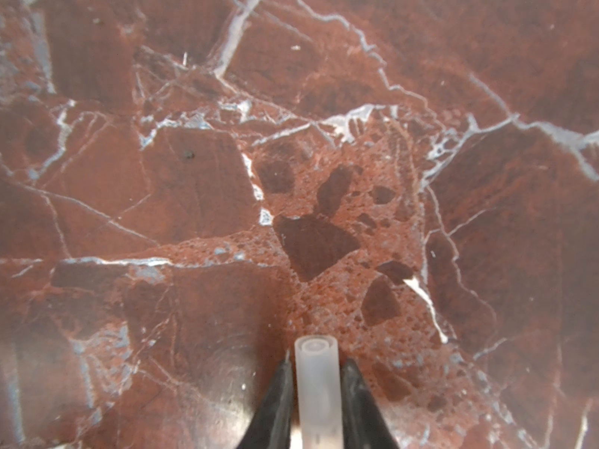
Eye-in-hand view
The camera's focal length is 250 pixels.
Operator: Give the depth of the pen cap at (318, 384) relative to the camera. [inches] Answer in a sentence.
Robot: From where the picture was taken, the pen cap at (318, 384) is about 3.6in away.
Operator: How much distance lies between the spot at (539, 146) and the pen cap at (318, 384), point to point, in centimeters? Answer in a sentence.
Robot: A straight line from the spot at (539, 146) to the pen cap at (318, 384) would be 11.8cm long.
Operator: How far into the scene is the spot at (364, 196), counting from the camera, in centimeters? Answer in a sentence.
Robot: From the lens, the spot at (364, 196) is about 9.6cm away.
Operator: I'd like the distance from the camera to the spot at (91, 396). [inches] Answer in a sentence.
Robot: The spot at (91, 396) is at a depth of 4.1in.
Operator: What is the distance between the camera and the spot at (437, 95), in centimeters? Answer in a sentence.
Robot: The spot at (437, 95) appears at a camera distance of 9.5cm.
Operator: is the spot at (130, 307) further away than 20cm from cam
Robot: No
